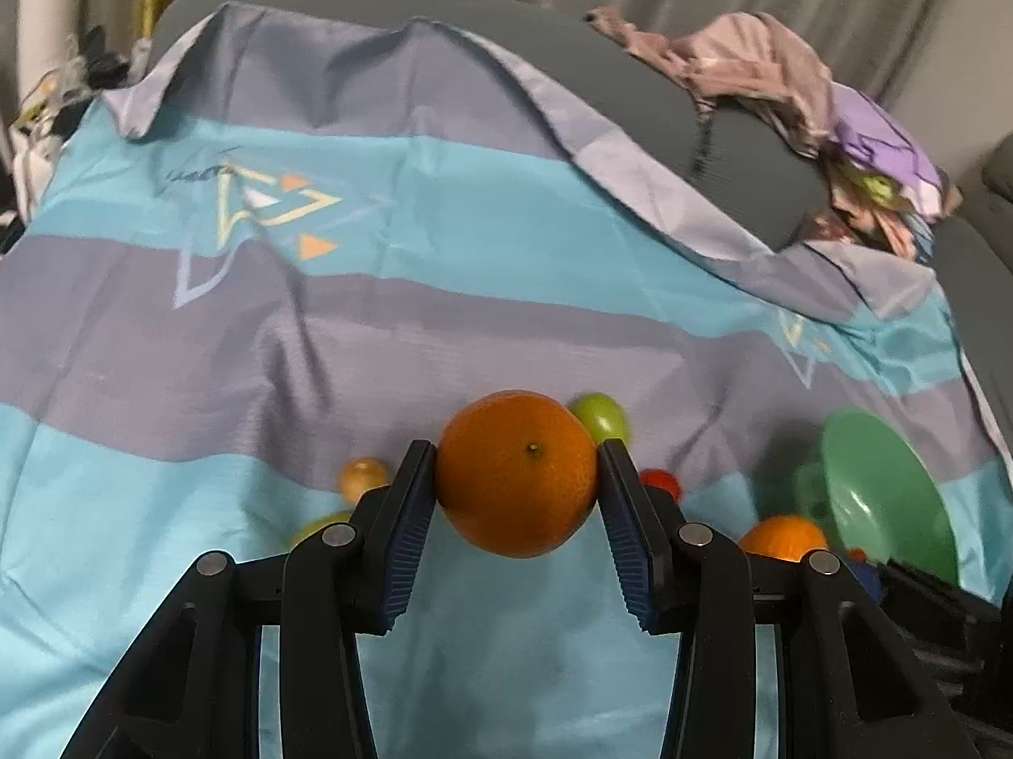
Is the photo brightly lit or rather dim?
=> Rather dim
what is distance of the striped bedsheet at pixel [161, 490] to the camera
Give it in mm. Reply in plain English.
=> Approximately 164 mm.
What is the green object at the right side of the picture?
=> A green bowl
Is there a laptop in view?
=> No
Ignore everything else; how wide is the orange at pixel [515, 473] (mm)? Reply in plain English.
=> 40 mm wide.
